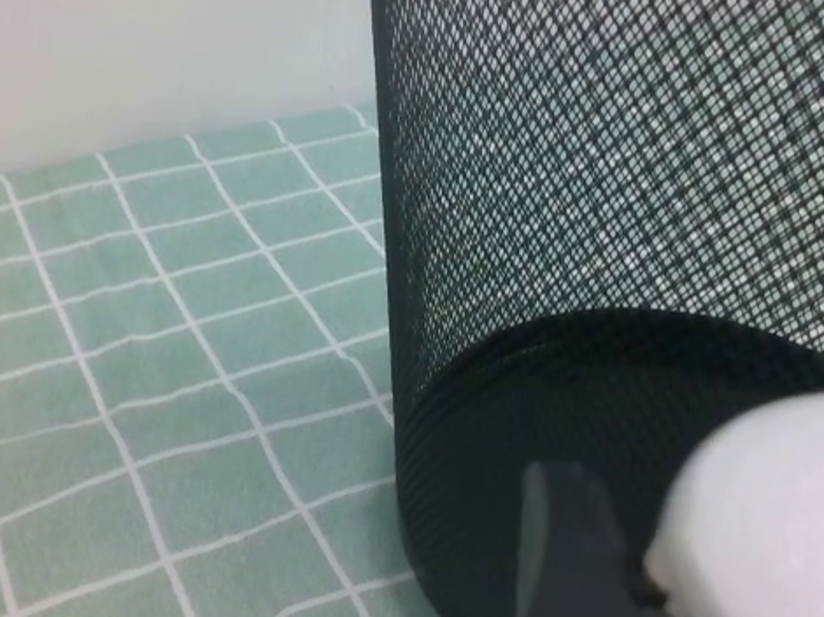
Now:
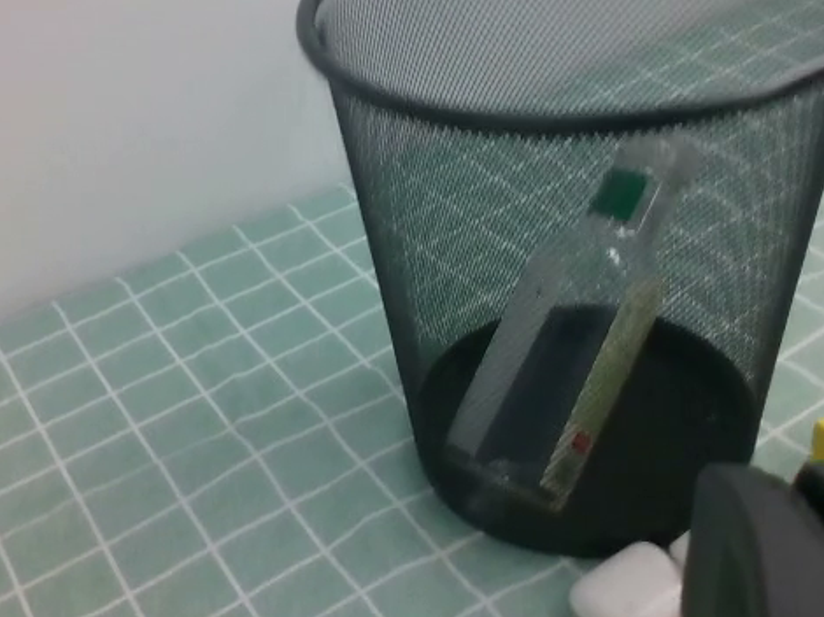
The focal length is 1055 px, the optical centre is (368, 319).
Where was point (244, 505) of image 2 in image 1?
[90, 549]
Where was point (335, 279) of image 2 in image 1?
[315, 226]
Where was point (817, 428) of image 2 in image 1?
out of view
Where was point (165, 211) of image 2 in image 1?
[92, 97]
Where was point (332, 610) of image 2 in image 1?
out of view
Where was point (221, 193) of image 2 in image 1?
[177, 89]
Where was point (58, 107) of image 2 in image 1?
out of view
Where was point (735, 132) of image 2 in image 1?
out of view
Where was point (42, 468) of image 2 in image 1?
out of view
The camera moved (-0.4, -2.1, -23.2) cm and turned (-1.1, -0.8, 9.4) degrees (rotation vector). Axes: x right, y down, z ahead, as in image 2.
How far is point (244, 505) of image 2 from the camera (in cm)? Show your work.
Same point in image 1: (90, 549)
Lens distortion: small
Without the rotation = (90, 549) rotated by (1.1, 0.8, -9.4) degrees = (146, 568)
Disparity in x = 146 - 244 = -98 px
Pixels from centre = 146 - 368 = -222 px
Depth = (focal length * move right - pixels from centre * move ahead) / disparity = (1055 * (-0.4) - (-222) * (-23.2)) / (-98) = (-422 - 5150.4) / (-98) = -5572.4 / (-98) = 56.9 cm
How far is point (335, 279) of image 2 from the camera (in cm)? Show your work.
Same point in image 1: (315, 226)
Lens distortion: small
Without the rotation = (315, 226) rotated by (1.1, 0.8, -9.4) degrees = (313, 214)
Disparity in y = 214 - 279 = -65 px
Pixels from centre = 214 - 319 = -105 px
Depth = (focal length * move down - pixels from centre * move ahead) / disparity = (1055 * (-2.1) - (-105) * (-23.2)) / (-65) = (-2215.5 - 2436) / (-65) = -4651.5 / (-65) = 71.6 cm
